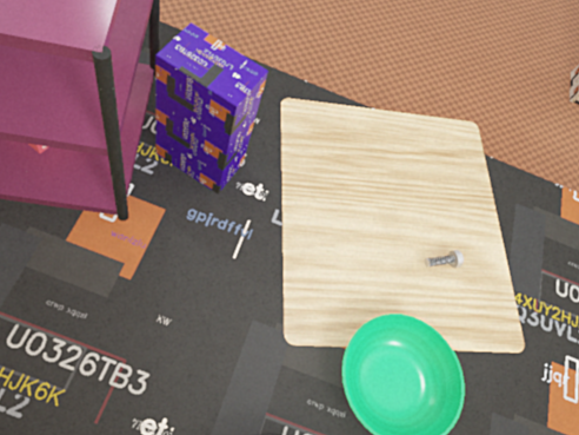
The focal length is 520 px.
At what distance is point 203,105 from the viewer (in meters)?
0.53

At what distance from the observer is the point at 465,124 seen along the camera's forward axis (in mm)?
800

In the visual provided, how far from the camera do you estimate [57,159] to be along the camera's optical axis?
614 millimetres

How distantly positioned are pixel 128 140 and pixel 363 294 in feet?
1.13

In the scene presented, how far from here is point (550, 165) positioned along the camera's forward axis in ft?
6.60

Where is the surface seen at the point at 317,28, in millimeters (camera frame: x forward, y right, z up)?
(2051, 108, 736)

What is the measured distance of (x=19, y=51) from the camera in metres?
0.51

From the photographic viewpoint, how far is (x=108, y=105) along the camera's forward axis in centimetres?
42.0

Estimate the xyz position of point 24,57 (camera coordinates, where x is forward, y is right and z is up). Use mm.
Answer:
(512, -260, 157)

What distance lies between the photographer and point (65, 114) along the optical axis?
49.5cm

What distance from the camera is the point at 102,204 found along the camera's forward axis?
0.60 meters

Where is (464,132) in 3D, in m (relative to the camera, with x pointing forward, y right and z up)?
(0.792, 0.263, 0.128)

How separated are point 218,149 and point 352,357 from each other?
0.899 feet

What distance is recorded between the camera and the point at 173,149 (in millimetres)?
626

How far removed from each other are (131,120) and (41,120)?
0.18m
